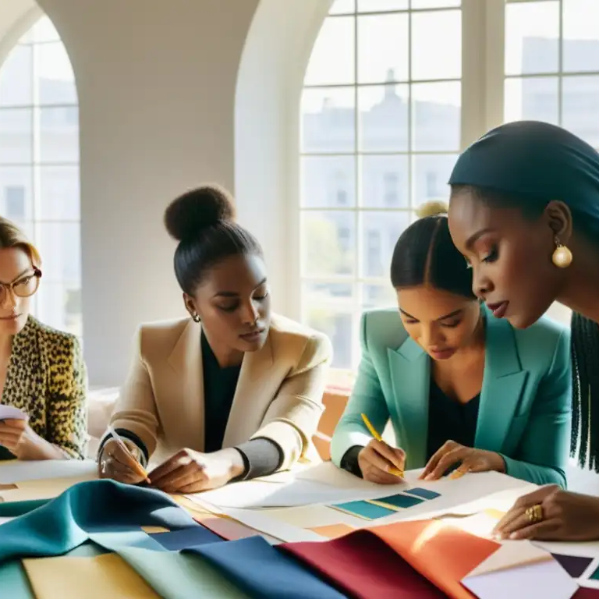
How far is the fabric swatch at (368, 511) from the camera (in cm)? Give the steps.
Endpoints: (332, 506), (397, 511)
True span ≈ 11.4 cm
Span in the image = √((397 − 332)² + (511 − 506)²) = 65 px
Focal length ≈ 930 px
Depth = focal length × true span ÷ span in the image = 930 × 11.4 ÷ 65 = 163.1 cm
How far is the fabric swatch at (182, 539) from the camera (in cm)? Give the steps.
Endpoints: (148, 533), (224, 539)
True span ≈ 11.8 cm
Span in the image = √((224 − 148)² + (539 − 533)²) = 76 px
Depth = focal length × true span ÷ span in the image = 930 × 11.8 ÷ 76 = 144.4 cm
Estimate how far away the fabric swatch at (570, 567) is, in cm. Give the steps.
Endpoints: (552, 555), (593, 560)
True span ≈ 5.8 cm
Span in the image = √((593 − 552)² + (560 − 555)²) = 41 px
Depth = focal length × true span ÷ span in the image = 930 × 5.8 ÷ 41 = 131.6 cm
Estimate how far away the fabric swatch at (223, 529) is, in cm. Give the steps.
Endpoints: (196, 520), (258, 534)
True span ≈ 10.4 cm
Span in the image = √((258 − 196)² + (534 − 520)²) = 64 px
Depth = focal length × true span ÷ span in the image = 930 × 10.4 ÷ 64 = 151.1 cm
